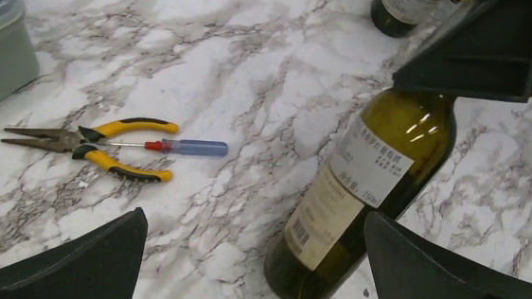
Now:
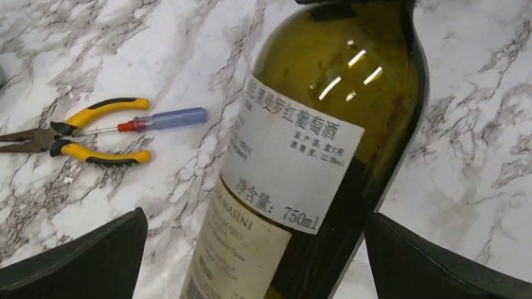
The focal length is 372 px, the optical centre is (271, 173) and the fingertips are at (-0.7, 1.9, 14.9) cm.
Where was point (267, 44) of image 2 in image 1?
[370, 104]
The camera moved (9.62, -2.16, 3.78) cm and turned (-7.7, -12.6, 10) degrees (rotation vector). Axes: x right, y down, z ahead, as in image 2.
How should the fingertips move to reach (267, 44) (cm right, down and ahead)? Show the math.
In image 1: (370, 104)
Lens distortion: small
Without the rotation = (370, 104) rotated by (7.7, 12.6, -10) degrees = (450, 16)
Shift in x = 450 − 267 = 183 px
Pixels from centre = 450 − 271 = 179 px
Depth = (focal length × move right − pixels from centre × move ahead) ÷ shift = (372 × 9.62 − 179 × 3.78) ÷ 183 = (3578.64 − 676.62) ÷ 183 = 2902.02 ÷ 183 = 15.9 cm
Right of the camera = (x − centre x) × depth ÷ focal length = (267 − 271) × 15.9 ÷ 372 = -0.2 cm
Down from the camera = (y − centre y) × depth ÷ focal length = (44 − 173) × 15.9 ÷ 372 = -5.5 cm
Offset = (right, down, depth) − fingertips = (-0.2, -5.5, 15.9) − (-0.7, 1.9, 14.9) = (0.5, -7.4, 1.0) cm
Between the fingers? no
